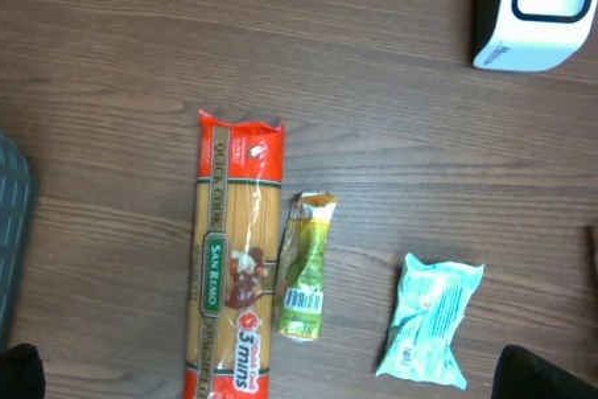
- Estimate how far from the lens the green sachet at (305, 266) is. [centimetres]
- The depth is 38.8 centimetres.
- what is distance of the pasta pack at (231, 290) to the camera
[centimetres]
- Somewhere near 40.2 centimetres.
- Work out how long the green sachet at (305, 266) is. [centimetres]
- Estimated 13.8 centimetres.
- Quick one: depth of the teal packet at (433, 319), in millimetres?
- That's 421 millimetres.
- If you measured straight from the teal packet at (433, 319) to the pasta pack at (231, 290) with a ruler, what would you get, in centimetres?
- 20.1 centimetres
